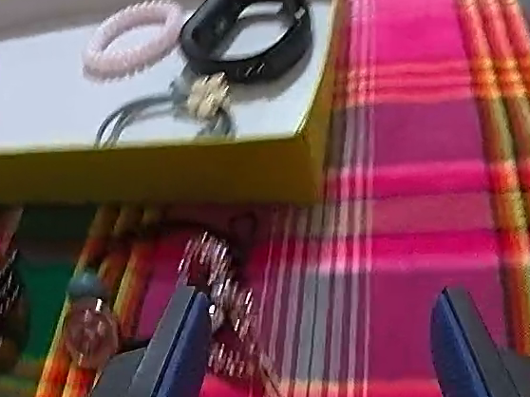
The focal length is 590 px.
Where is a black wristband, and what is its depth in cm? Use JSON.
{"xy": [217, 17], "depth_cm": 26.1}
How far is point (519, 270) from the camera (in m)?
0.165
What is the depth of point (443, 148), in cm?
20.4
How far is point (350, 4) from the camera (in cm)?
28.0
